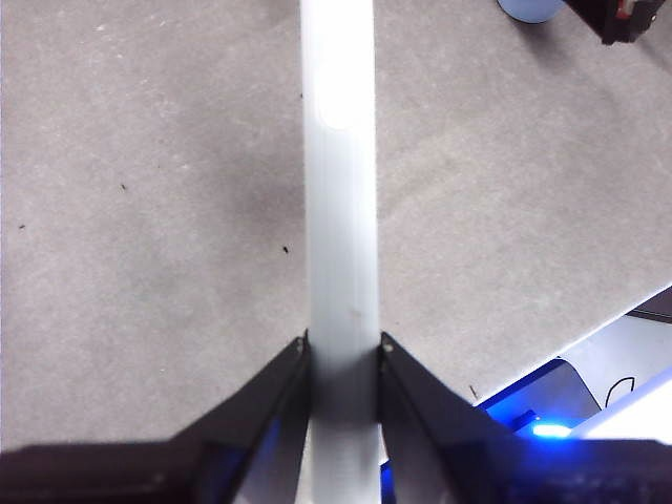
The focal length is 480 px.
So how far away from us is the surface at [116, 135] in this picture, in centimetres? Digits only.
35.4

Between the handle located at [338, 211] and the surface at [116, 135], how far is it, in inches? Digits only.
11.9

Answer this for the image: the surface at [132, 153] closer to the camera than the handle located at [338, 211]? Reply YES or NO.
NO

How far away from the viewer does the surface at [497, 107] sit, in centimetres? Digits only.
37.1

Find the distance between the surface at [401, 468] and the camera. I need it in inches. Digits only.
4.0

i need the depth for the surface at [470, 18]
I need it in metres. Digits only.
0.390

